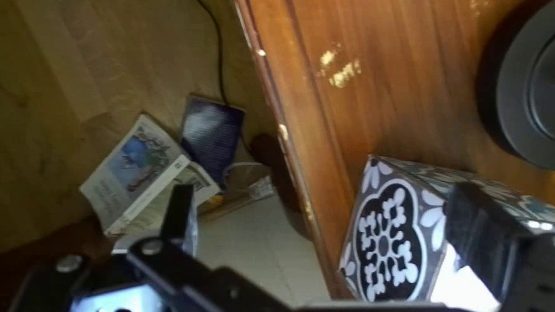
Can you tell how far the brown wooden table near (336, 36) is from the camera (cm)? Number only.

35.9

From where this photo was taken, how far away is the spot at (131, 129) (cm)? Number only.

89.0

Depth estimate for the spot at (153, 10), please. [cm] Number only.

84.1

What's the camera depth reading for the spot at (147, 277) (cm)? Number only.

10.5

